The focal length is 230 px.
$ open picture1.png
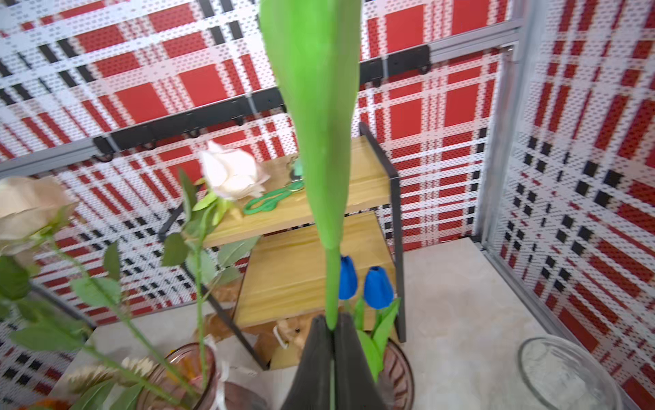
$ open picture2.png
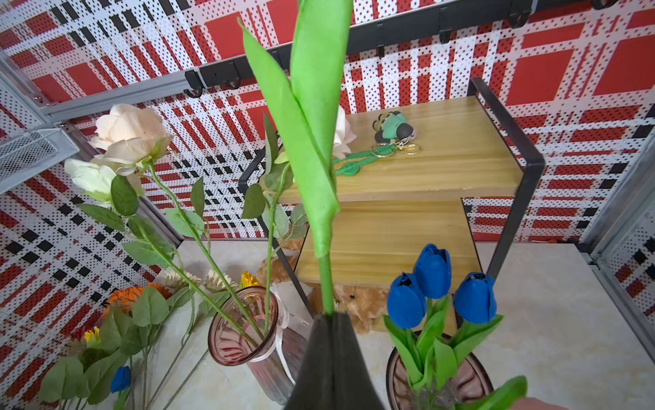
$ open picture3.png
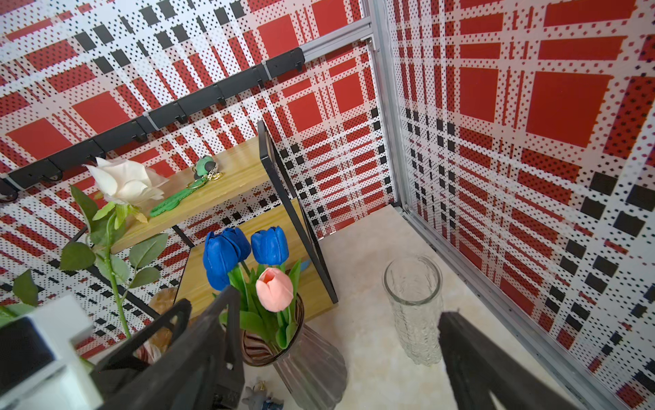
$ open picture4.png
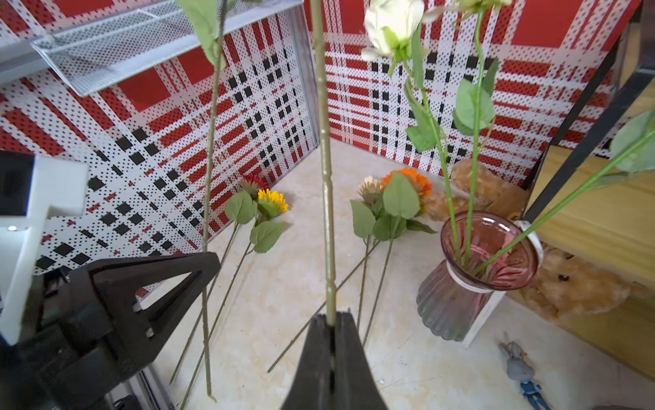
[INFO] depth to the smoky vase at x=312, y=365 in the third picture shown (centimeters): 34
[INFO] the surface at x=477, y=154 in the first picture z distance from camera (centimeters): 54
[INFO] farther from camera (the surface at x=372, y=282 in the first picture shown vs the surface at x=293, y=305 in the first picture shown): surface at x=293, y=305 in the first picture shown
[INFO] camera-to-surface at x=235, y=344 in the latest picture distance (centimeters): 44
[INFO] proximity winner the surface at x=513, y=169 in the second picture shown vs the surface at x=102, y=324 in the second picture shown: surface at x=513, y=169 in the second picture shown
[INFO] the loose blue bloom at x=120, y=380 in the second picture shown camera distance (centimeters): 50
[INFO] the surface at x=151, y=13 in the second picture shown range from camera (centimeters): 38
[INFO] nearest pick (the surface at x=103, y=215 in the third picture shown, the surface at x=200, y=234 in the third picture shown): surface at x=103, y=215 in the third picture shown
